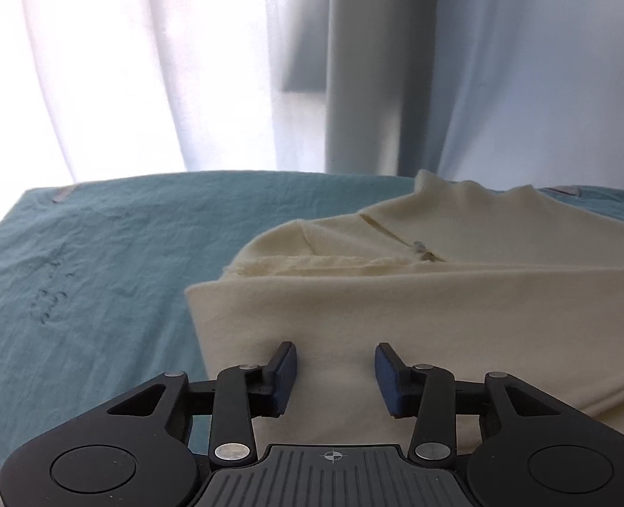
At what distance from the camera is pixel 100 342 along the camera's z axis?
0.197 m

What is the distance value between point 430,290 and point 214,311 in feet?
0.390

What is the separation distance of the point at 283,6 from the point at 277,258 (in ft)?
0.974

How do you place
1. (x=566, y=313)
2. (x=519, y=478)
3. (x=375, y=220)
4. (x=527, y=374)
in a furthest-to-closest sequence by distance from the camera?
(x=375, y=220) > (x=566, y=313) > (x=527, y=374) > (x=519, y=478)

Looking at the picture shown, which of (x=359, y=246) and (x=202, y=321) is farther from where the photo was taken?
(x=359, y=246)

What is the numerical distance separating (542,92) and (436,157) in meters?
0.168

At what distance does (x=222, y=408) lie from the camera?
0.077 meters

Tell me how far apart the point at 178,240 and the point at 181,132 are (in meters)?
0.194

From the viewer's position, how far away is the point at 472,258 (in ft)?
0.735

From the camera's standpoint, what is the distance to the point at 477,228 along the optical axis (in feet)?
0.817

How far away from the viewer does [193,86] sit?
0.352 metres

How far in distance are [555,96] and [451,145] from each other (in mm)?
161

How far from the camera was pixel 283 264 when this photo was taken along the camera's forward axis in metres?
0.206

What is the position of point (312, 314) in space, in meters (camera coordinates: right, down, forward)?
(0.000, 0.031, 0.170)

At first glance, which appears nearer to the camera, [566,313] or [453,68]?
[566,313]

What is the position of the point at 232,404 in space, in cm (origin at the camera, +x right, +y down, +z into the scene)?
(-2.1, 3.8, 7.9)

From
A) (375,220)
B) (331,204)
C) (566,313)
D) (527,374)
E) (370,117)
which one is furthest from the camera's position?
(370,117)

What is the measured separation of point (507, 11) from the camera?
25.0 centimetres

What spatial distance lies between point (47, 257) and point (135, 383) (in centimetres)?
21.0

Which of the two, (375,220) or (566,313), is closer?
(566,313)

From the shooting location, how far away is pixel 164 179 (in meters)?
0.347

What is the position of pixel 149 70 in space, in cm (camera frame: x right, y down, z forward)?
(-19.6, -22.0, 33.0)

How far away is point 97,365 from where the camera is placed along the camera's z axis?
0.183 meters
